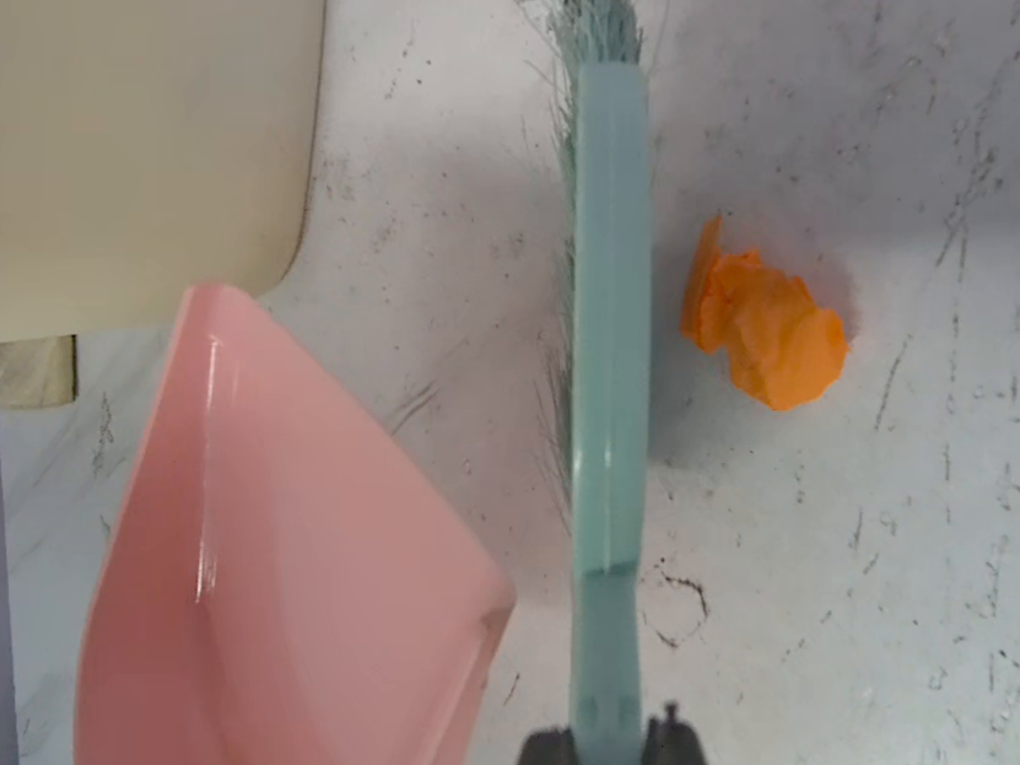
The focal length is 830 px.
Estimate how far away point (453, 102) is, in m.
0.274
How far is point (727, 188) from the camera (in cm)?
21.3
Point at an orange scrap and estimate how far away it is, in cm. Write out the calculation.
Position in the image: (753, 312)
Opposite edges: (726, 347), (794, 277)
Apparent span = √((794 − 726)² + (347 − 277)²) = 98 px
Real span ≈ 2.3 cm
Depth = focal length × real span ÷ apparent span = 830 × 2.3 ÷ 98 = 19.5 cm
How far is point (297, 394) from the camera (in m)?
0.205
